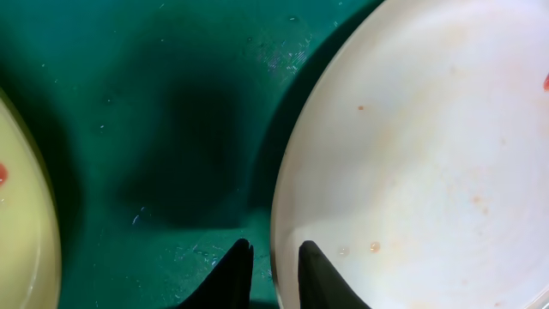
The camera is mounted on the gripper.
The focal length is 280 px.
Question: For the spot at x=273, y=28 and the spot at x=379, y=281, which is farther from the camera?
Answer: the spot at x=379, y=281

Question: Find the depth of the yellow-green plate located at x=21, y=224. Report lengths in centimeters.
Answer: 9.1 centimetres

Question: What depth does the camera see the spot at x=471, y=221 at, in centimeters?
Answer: 13.1 centimetres

